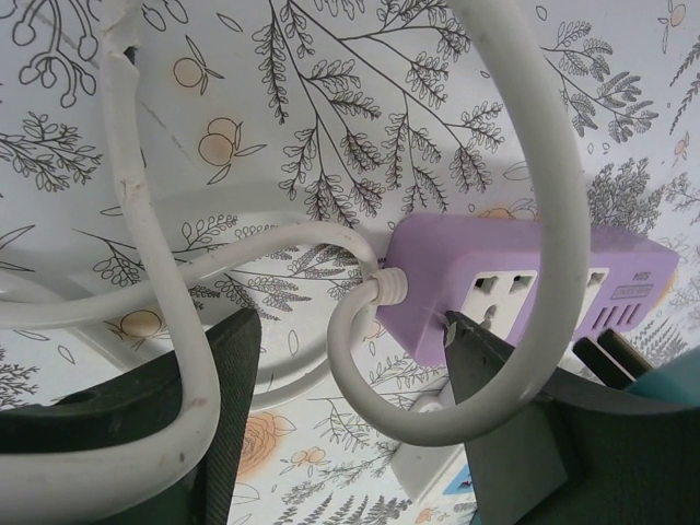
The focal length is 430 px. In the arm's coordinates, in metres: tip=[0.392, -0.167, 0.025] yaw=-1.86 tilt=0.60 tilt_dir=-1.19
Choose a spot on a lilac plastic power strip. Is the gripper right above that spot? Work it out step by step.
Lilac plastic power strip: pixel (514, 263)
Going straight down, the gripper lands at: (329, 293)
Offset right in the image ≈ 0.059 m
Offset up in the image ≈ 0.013 m
Image right, in the arm's axes = (cos(yaw), sin(yaw)) = (cos(-1.86), sin(-1.86)) = (-0.285, -0.958)
Image up, in the arm's axes = (-sin(yaw), cos(yaw)) = (0.958, -0.285)
Move = offset right · image right + offset up · image up = 0.059 · (-0.285, -0.958) + 0.013 · (0.958, -0.285) = (-0.004, -0.060) m
New position = tip + move = (0.392, -0.167) + (-0.004, -0.060) = (0.388, -0.227) m
Length of the move = √((-0.004)² + (-0.060)²) = 0.060 m
Lined up (within 0.02 m)? 0.060 ≥ 0.02, so no
